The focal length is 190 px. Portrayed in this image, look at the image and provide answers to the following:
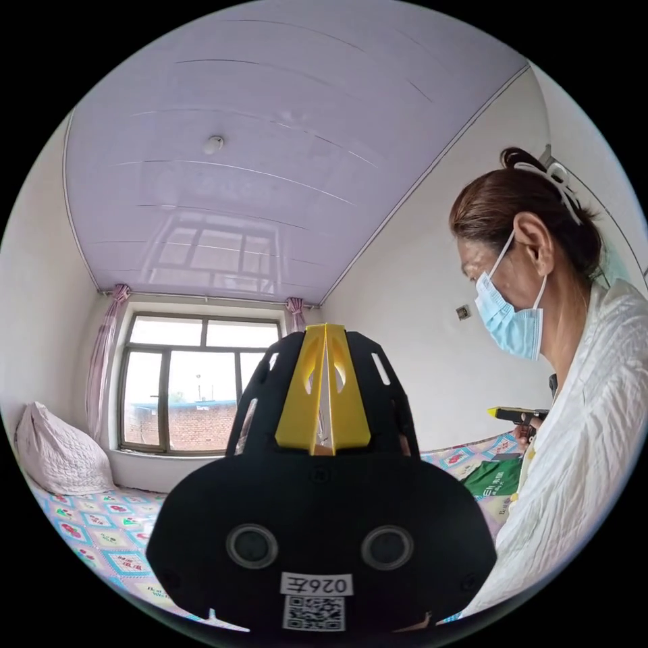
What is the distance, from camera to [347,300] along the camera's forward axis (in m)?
2.76

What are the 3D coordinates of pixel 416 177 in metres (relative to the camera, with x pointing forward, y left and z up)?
(1.645, -1.039, 1.781)

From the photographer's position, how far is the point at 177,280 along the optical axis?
2.03 m

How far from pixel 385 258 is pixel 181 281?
107.38 inches

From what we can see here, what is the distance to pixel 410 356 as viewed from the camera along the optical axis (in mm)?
1863

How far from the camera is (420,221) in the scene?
176.2 cm

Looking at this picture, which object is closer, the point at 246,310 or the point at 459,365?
the point at 459,365

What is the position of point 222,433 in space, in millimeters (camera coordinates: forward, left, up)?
(1912, 1308, -1281)

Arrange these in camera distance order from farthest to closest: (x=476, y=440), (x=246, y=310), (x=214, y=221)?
(x=246, y=310) → (x=214, y=221) → (x=476, y=440)

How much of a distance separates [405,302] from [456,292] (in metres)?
0.58

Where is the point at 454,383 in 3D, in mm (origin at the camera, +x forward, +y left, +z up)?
(1455, -1148, -491)

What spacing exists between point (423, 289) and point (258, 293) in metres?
2.27

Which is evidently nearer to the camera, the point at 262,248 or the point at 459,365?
the point at 459,365

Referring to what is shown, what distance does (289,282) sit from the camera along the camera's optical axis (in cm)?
271.4

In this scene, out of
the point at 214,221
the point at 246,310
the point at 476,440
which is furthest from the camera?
the point at 246,310

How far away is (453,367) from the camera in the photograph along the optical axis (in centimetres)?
148.4

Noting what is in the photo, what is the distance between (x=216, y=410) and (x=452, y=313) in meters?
2.87

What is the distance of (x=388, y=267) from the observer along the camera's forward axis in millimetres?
2158

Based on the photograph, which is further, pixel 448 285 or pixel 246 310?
pixel 246 310

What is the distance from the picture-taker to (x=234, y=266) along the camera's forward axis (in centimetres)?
219.9

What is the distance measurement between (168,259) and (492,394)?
3657 mm

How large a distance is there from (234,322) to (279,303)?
79.0cm

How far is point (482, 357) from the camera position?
1275 mm
